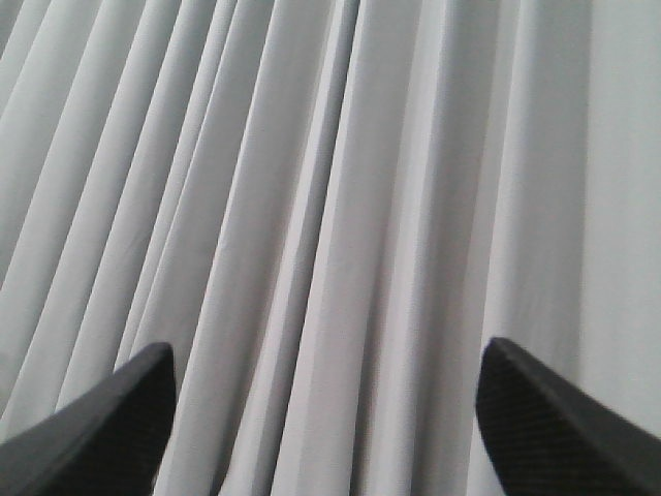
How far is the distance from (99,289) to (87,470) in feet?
2.638

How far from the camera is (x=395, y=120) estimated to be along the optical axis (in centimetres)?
73.3

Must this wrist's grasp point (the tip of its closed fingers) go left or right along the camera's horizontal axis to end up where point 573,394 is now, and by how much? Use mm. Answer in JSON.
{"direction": "right", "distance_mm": 41}

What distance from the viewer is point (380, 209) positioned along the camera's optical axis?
0.705 m

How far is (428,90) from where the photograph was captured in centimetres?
69.8

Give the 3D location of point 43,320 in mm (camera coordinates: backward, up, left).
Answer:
(-821, -135, 468)

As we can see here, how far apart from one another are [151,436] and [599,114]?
0.682 m

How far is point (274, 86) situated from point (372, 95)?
0.532 ft

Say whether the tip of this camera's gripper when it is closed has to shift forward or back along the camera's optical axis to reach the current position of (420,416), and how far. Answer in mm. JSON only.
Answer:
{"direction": "forward", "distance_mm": 481}

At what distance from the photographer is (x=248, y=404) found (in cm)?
68.8

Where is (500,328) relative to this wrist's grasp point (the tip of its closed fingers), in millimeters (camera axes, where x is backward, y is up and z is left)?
(-452, -70, -185)

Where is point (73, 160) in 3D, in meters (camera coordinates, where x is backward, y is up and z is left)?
(-0.893, 0.134, 0.457)

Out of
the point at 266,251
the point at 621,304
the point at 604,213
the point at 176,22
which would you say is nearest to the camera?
the point at 621,304

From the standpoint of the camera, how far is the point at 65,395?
0.777 metres

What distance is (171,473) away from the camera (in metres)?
0.650

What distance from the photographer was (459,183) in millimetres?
671

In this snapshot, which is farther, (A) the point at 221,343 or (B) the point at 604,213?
(A) the point at 221,343

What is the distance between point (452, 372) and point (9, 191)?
841 millimetres

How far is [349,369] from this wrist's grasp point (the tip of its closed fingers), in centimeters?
53.9

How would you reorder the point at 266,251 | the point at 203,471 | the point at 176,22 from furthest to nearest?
1. the point at 176,22
2. the point at 266,251
3. the point at 203,471

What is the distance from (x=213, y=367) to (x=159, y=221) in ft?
0.812

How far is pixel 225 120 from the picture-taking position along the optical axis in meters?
0.812

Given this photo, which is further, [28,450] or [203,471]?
[203,471]

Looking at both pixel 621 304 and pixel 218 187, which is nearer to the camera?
pixel 621 304

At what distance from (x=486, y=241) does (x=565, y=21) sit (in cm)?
31.4

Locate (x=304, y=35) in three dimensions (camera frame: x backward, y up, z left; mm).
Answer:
(-815, 323, 49)

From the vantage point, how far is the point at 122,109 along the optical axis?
872 mm
